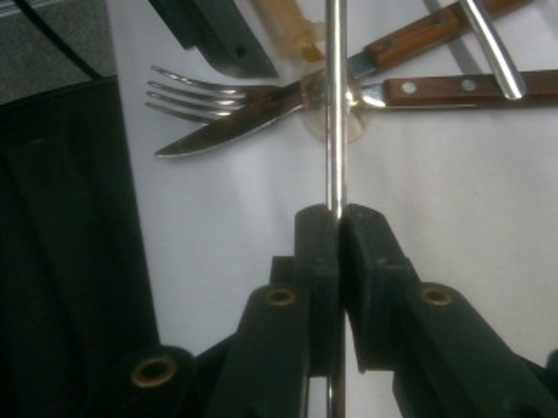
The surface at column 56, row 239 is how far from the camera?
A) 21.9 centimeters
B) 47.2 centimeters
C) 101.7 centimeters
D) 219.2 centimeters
A
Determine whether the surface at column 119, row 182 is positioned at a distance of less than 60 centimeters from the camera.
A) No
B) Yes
B
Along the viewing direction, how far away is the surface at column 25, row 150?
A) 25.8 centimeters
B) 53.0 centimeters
A
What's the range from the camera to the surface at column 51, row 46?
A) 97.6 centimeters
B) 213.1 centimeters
A
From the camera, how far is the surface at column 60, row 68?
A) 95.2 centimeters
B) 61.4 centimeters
A
